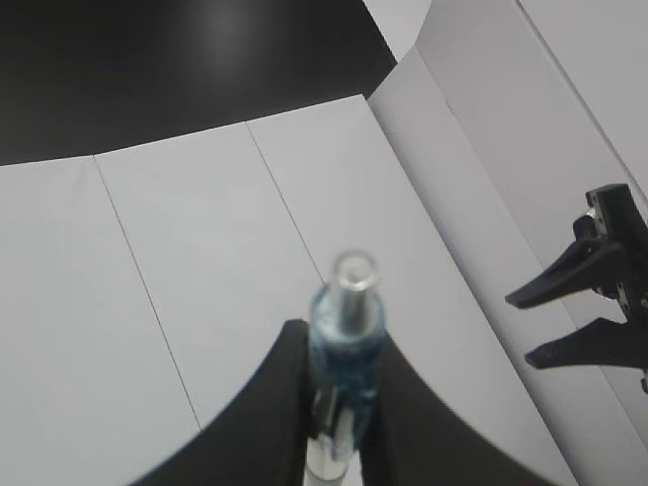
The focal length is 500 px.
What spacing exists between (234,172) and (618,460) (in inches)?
43.30

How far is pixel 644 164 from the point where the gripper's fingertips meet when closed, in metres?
0.924

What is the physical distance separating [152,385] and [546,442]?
0.951 meters

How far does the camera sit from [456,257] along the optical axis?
135.2 cm

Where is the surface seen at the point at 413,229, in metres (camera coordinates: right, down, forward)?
(0.237, 0.006, 1.321)

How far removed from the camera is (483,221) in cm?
122.6

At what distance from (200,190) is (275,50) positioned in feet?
1.802

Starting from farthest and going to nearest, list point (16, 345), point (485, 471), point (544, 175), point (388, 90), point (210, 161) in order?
point (388, 90), point (210, 161), point (544, 175), point (16, 345), point (485, 471)

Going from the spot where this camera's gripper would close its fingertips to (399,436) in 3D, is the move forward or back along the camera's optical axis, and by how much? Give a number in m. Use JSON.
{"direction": "back", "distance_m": 0.045}

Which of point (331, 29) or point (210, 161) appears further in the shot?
point (331, 29)

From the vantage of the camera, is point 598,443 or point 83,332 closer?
point 83,332

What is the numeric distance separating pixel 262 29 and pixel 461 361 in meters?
1.079

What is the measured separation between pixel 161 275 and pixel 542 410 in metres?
0.995

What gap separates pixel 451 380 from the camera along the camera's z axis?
121.0 centimetres

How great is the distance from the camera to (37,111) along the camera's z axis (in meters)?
1.143

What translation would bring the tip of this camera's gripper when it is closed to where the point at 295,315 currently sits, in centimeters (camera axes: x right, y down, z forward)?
(-6.8, 16.7, 99.9)

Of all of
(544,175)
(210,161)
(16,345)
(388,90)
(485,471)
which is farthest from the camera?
(388,90)

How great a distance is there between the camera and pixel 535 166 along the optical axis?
3.423ft

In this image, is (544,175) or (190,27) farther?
(190,27)

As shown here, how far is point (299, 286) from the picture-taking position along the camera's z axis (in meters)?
1.147

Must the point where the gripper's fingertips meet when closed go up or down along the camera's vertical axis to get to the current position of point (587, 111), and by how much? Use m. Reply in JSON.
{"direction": "up", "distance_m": 0.242}

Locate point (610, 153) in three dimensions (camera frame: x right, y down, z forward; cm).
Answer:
(51.5, -13.3, 90.6)

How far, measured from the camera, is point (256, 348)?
1064mm

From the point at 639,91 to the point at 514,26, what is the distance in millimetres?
272

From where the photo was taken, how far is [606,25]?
0.835 m

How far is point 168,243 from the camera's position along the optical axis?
3.528ft

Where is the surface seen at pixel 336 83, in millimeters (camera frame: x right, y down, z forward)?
(37, -427, 1483)
